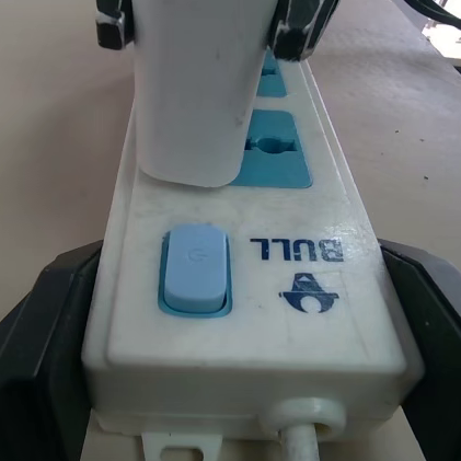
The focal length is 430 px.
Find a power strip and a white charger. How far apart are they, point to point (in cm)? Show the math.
Power strip: at (241, 288), depth: about 7.9 cm
White charger: at (198, 68), depth: about 7.3 cm
Difference in the image plane: about 3.9 cm
Depth difference = 7.9 - 7.3 = 0.6 cm
Distance = sqrt(difference in the image plane^2 + depth difference^2) = sqrt(3.9^2 + 0.6^2) = 3.9 cm
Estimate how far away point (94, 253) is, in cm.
9.0
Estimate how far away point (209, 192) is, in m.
0.097
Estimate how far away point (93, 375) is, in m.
0.071
